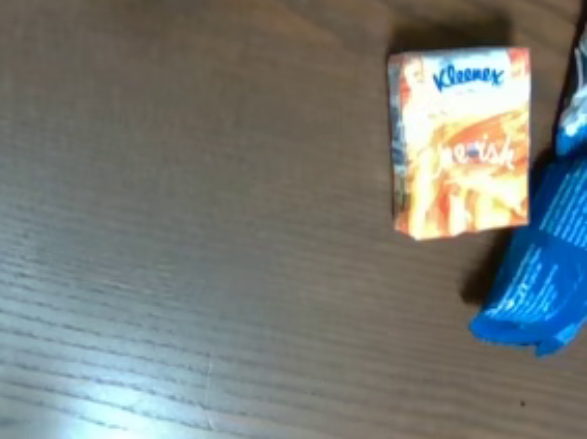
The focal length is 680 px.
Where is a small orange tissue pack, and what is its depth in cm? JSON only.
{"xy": [459, 90], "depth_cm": 26.1}
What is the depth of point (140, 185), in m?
0.274
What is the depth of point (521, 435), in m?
0.340
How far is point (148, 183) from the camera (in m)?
0.274
